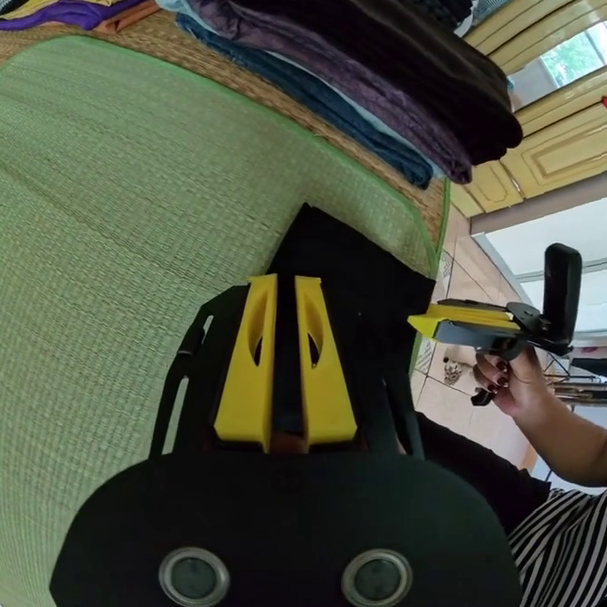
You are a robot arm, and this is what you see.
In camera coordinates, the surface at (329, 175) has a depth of 314 mm.
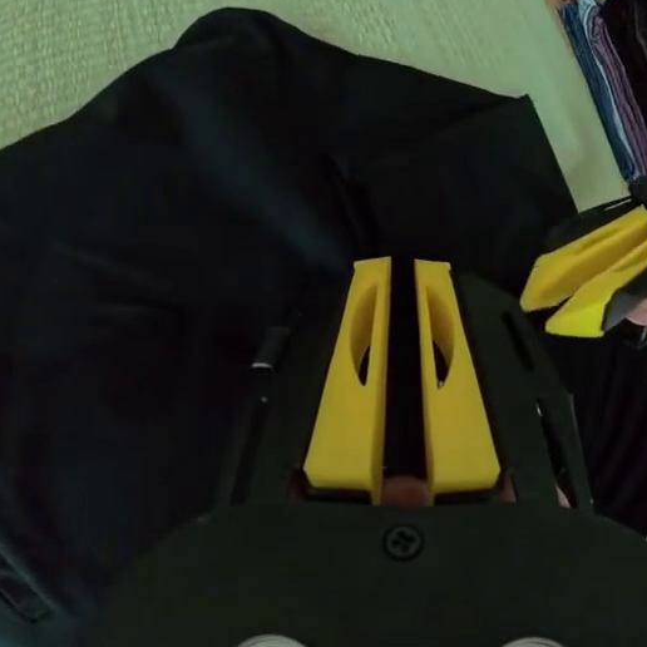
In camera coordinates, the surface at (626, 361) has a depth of 343 mm.
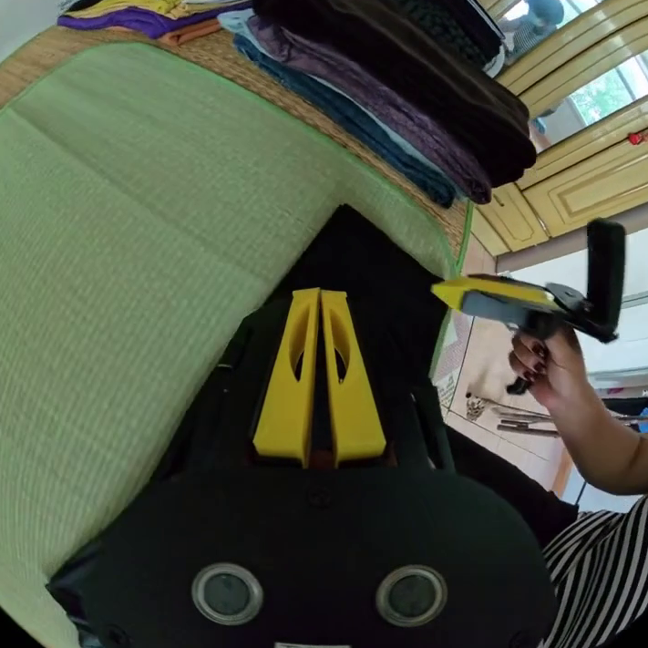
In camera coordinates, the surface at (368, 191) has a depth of 348 mm.
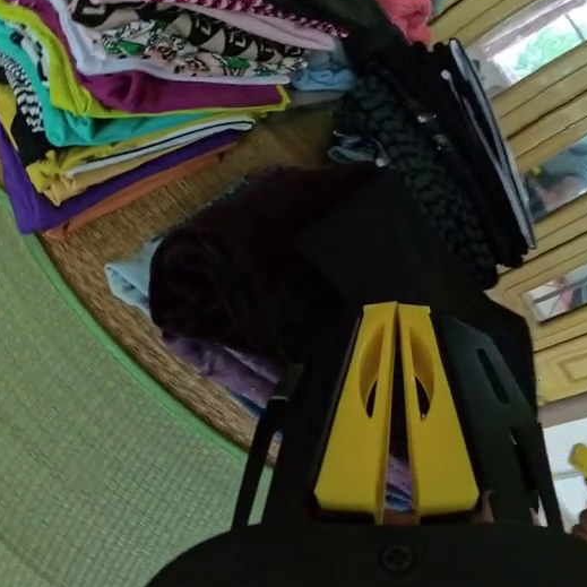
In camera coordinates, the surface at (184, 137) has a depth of 401 mm.
